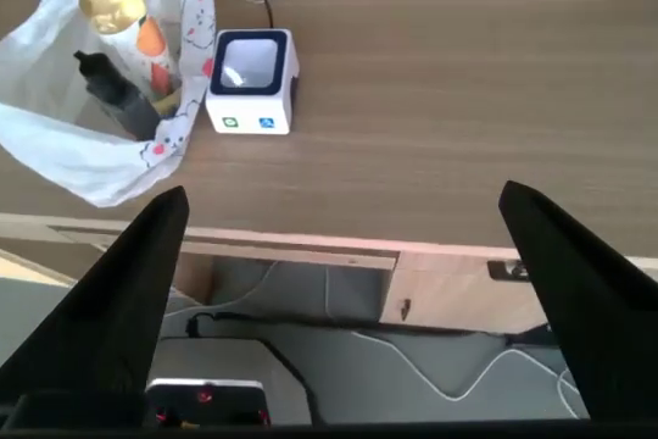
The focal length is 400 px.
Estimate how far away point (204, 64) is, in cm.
46.3
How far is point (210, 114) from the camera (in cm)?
47.5
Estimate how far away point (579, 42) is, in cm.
50.8
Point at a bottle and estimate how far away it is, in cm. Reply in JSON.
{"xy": [126, 105], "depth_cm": 41.3}
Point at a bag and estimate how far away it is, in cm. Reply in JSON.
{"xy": [23, 92], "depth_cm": 48.3}
